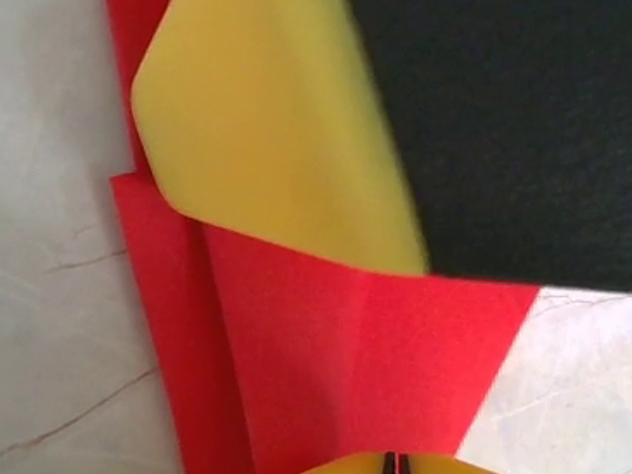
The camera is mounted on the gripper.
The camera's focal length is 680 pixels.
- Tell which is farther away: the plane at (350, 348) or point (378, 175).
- The plane at (350, 348).
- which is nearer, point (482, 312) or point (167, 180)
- Point (167, 180).
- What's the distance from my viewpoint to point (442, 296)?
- Approximately 11.3cm.
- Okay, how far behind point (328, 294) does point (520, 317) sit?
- Approximately 2.6cm.
